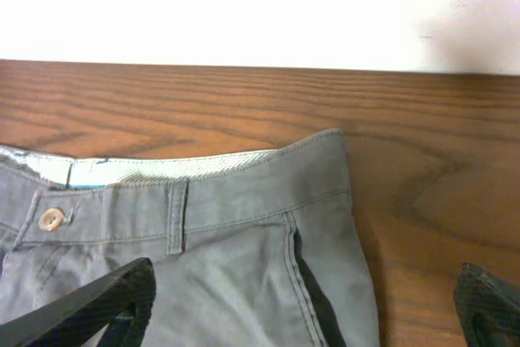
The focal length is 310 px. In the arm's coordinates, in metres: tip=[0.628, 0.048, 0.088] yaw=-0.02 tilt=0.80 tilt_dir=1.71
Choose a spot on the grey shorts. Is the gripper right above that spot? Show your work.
Grey shorts: at (236, 218)
Going straight down, the gripper lands at: (330, 288)
Error right in the image ≈ -0.059 m
Error up in the image ≈ 0.041 m
Image right, in the arm's axes = (cos(yaw), sin(yaw)) = (cos(-0.02), sin(-0.02)) = (1.000, -0.020)
Image up, in the arm's axes = (-sin(yaw), cos(yaw)) = (0.020, 1.000)
Move = error right * image right + error up * image up = -0.059 * (1.000, -0.020) + 0.041 * (0.020, 1.000) = (-0.058, 0.042) m
Target = tip + move = (0.628, 0.048) + (-0.058, 0.042) = (0.570, 0.090) m
Distance to move = sqrt((-0.058)^2 + 0.042^2) = 0.072 m
Lined up (within 0.02 m)? 0.072 >= 0.02, so no
